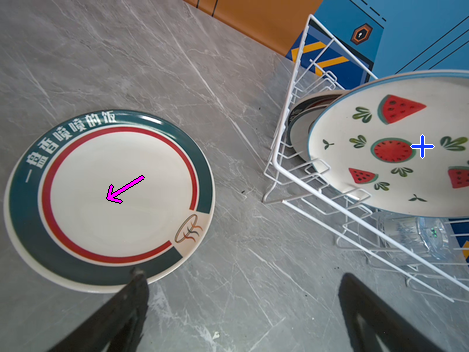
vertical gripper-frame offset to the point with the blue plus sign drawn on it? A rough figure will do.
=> up: 22 mm
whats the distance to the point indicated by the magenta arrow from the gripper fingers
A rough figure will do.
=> 183 mm
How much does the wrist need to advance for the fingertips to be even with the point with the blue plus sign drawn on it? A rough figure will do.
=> 122 mm
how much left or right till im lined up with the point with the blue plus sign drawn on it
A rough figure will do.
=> right: 178 mm
